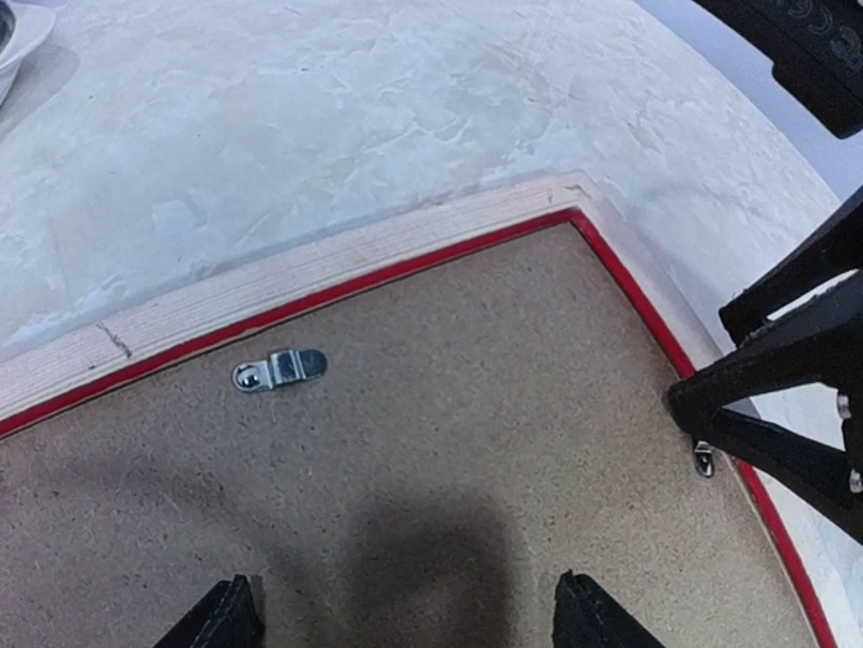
(1) How much must you move, and which ways, to put your fingers on the small metal clip at (285, 367), in centimetres?
Solution: left 2.8 centimeters; up 2.8 centimeters; forward 4.9 centimeters
